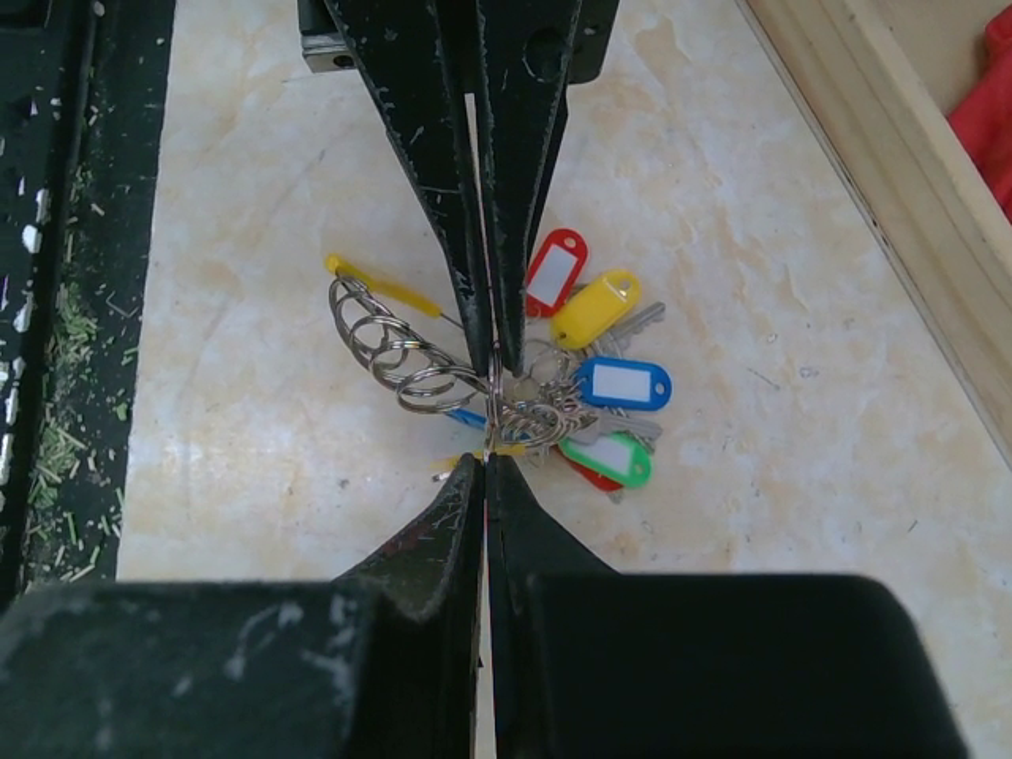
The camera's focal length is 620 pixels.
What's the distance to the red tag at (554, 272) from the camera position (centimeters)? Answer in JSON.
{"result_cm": 28.6}
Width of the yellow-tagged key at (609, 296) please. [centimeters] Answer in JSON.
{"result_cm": 2.1}
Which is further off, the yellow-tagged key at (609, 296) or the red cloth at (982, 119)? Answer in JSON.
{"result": "red cloth"}
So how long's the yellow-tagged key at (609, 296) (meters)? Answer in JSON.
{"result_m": 0.047}
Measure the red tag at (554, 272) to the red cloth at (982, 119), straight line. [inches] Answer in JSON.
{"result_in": 10.0}
